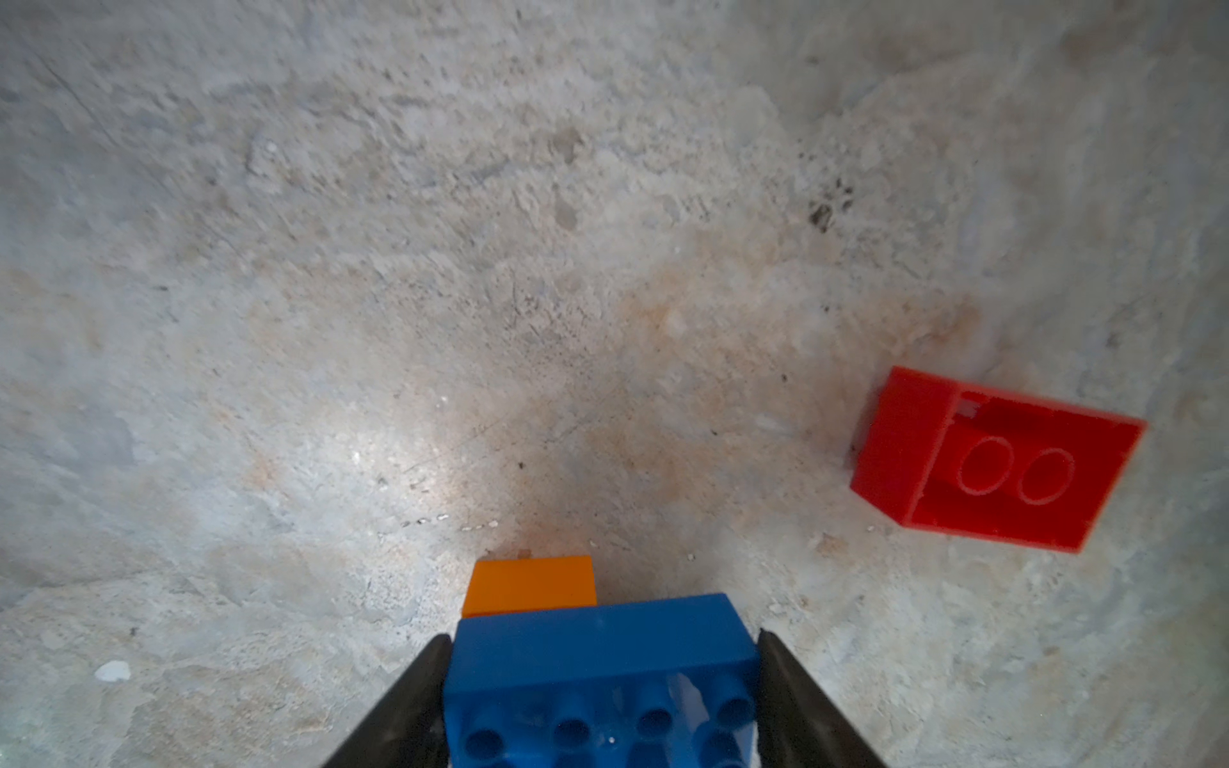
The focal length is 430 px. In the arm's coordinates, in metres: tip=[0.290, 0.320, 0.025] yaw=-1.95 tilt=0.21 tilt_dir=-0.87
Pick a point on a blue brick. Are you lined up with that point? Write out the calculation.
Blue brick: at (598, 685)
Going straight down, the gripper lands at: (599, 652)
Gap right in the image ≈ -0.002 m
Gap up in the image ≈ 0.007 m, after correcting for the viewing angle (in raw pixels, the point is below the landing spot)
Image right, in the arm's axes = (cos(yaw), sin(yaw)) = (cos(-1.95), sin(-1.95)) = (-0.370, -0.929)
Image up, in the arm's axes = (-sin(yaw), cos(yaw)) = (0.929, -0.370)
Move = gap right × image right + gap up × image up = -0.002 × (-0.370, -0.929) + 0.007 × (0.929, -0.370) = (0.007, -0.001) m
Target = tip + move = (0.290, 0.320) + (0.007, -0.001) = (0.297, 0.319) m
Length of the move = √(0.007² + (-0.001)²) = 0.007 m
Lined up (within 0.02 m)? 0.007 < 0.02, so yes
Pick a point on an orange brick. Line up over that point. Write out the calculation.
Orange brick: at (529, 586)
Going straight down, the gripper lands at: (599, 652)
Gap right in the image ≈ -0.016 m
Gap up in the image ≈ 0.010 m
Image right, in the arm's axes = (cos(yaw), sin(yaw)) = (cos(-1.95), sin(-1.95)) = (-0.370, -0.929)
Image up, in the arm's axes = (-sin(yaw), cos(yaw)) = (0.929, -0.370)
Move = gap right × image right + gap up × image up = -0.016 × (-0.370, -0.929) + 0.010 × (0.929, -0.370) = (0.015, 0.011) m
Target = tip + move = (0.290, 0.320) + (0.015, 0.011) = (0.305, 0.331) m
Length of the move = √(0.015² + 0.011²) = 0.019 m
Lined up before the move (within 0.02 m)? 0.019 < 0.02, so yes
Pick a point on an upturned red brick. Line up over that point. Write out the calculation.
Upturned red brick: at (991, 459)
Going straight down, the gripper lands at: (599, 652)
Gap right in the image ≈ 0.077 m
Gap up in the image ≈ 0.042 m
Image right, in the arm's axes = (cos(yaw), sin(yaw)) = (cos(-1.95), sin(-1.95)) = (-0.370, -0.929)
Image up, in the arm's axes = (-sin(yaw), cos(yaw)) = (0.929, -0.370)
Move = gap right × image right + gap up × image up = 0.077 × (-0.370, -0.929) + 0.042 × (0.929, -0.370) = (0.011, -0.087) m
Target = tip + move = (0.290, 0.320) + (0.011, -0.087) = (0.301, 0.233) m
Length of the move = √(0.011² + (-0.087)²) = 0.088 m
Lined up before the move (within 0.02 m)? 0.088 ≥ 0.02, so no
